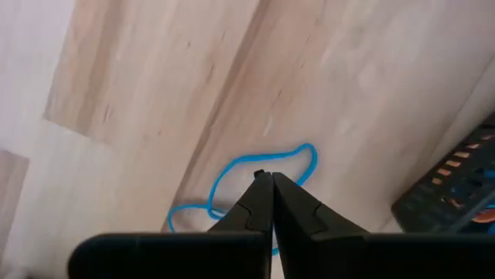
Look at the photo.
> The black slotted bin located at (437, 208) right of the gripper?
Yes
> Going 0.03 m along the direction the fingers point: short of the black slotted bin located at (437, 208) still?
No
